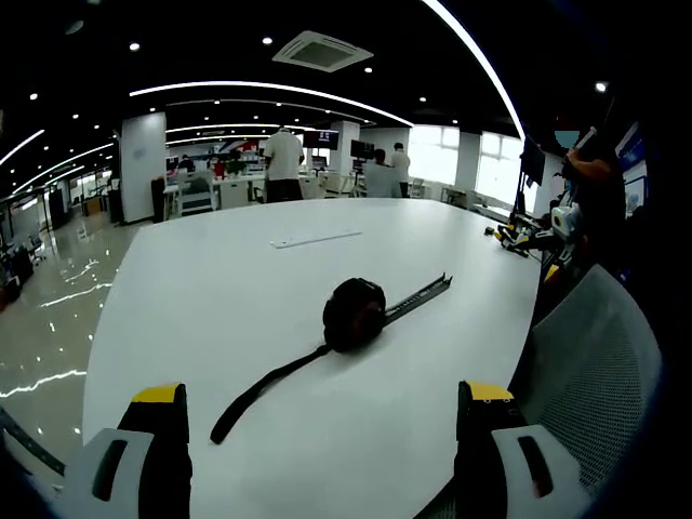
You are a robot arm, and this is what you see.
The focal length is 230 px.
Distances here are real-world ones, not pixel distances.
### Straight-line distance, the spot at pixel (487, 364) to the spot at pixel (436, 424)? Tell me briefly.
Approximately 138 millimetres.

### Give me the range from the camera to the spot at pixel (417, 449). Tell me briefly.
167 millimetres or so.

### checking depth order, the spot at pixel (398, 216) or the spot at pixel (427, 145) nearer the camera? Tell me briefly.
The spot at pixel (398, 216) is closer to the camera.

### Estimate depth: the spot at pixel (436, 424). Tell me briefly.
Looks like 191 millimetres.

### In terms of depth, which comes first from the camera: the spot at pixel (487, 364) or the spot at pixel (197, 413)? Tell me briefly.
The spot at pixel (197, 413) is nearer the lens.

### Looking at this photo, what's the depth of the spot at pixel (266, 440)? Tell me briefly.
It's roughly 171 millimetres from the lens.

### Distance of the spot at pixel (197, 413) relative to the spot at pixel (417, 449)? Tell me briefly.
About 231 millimetres apart.

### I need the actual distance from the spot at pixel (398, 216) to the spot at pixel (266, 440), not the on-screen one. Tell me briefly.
Looks like 1042 millimetres.

